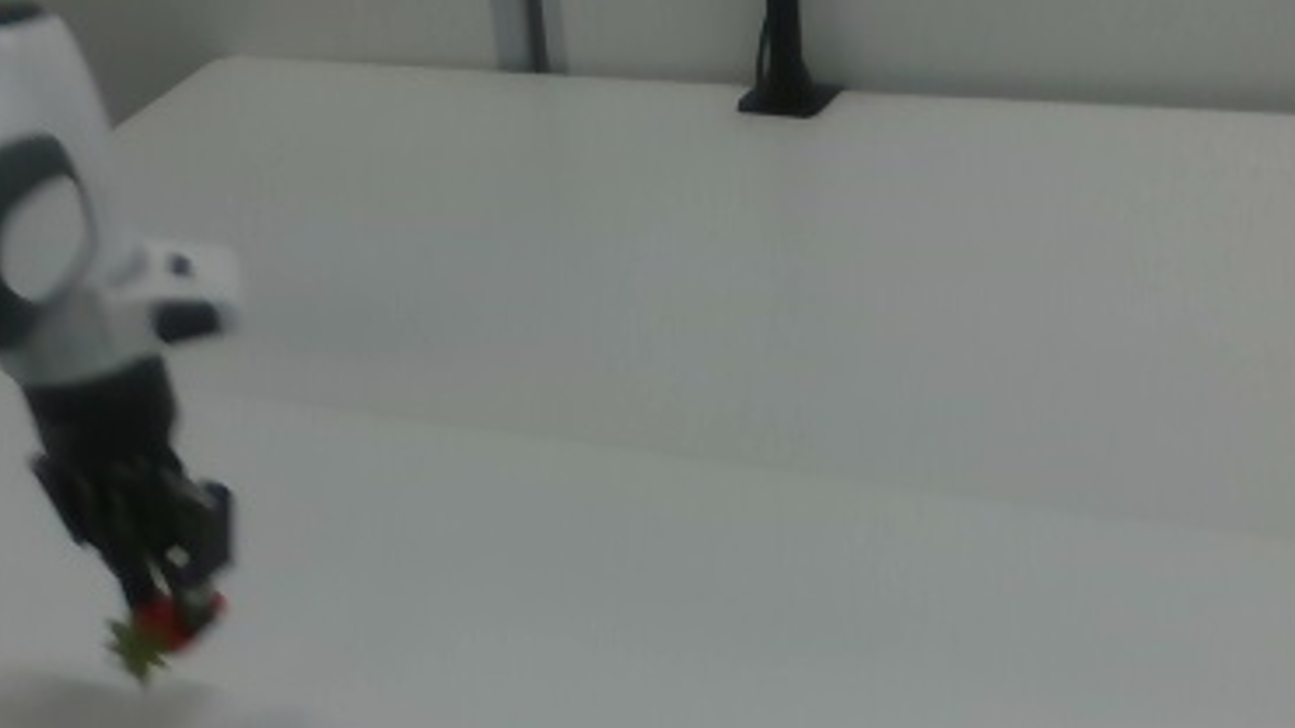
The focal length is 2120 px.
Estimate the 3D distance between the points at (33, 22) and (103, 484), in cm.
26.0
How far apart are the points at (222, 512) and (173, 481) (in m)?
0.03
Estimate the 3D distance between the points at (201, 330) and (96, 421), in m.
0.07
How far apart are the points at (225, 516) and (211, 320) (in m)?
0.11
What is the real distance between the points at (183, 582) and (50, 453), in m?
0.10
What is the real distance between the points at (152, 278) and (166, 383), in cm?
6.9
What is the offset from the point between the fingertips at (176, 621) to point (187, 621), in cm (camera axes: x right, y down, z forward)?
1.0, -0.1, -3.1
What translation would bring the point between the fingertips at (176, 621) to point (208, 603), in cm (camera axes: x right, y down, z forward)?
2.2, -1.1, -3.2
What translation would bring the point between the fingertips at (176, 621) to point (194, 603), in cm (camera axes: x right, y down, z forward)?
1.5, -1.1, -3.9
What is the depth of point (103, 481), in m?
1.13
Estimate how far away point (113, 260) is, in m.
1.04
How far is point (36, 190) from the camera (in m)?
0.94
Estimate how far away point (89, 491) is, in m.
1.13
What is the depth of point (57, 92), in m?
0.99
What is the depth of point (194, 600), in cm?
114.6
